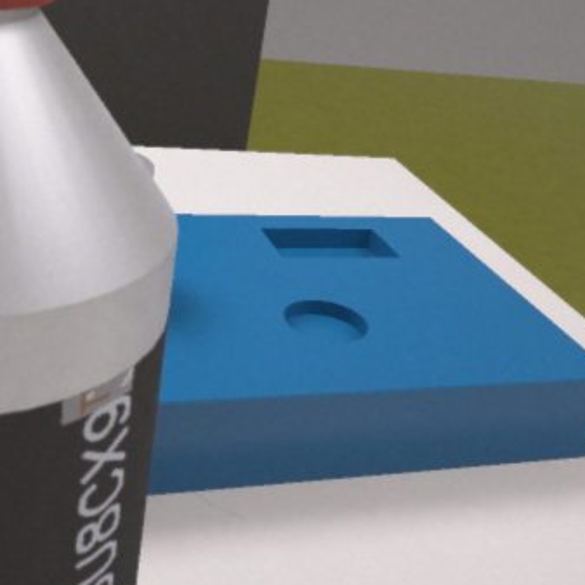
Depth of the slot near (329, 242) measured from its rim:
0.3 inches
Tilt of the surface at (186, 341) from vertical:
90 deg
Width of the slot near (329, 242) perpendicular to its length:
1.0 inches
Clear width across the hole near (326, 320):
1.0 inches
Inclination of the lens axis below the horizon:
26 deg
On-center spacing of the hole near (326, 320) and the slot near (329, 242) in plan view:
2.3 inches
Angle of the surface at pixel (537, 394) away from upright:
0 deg
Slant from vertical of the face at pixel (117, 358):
0 deg
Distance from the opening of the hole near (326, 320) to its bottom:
0.2 inches
